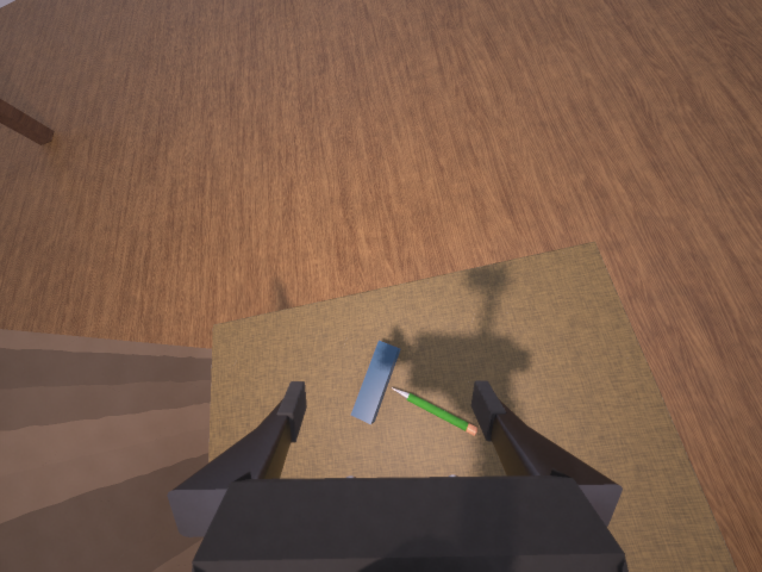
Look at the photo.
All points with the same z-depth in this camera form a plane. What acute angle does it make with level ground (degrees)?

around 21°

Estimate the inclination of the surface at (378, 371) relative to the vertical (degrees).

around 90°

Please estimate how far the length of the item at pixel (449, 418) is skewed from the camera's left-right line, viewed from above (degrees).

around 25°

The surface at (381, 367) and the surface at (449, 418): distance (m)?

around 0.098 m

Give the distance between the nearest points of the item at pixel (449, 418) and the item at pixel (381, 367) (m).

around 0.006 m

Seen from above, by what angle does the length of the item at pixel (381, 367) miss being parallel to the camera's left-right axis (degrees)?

around 69°

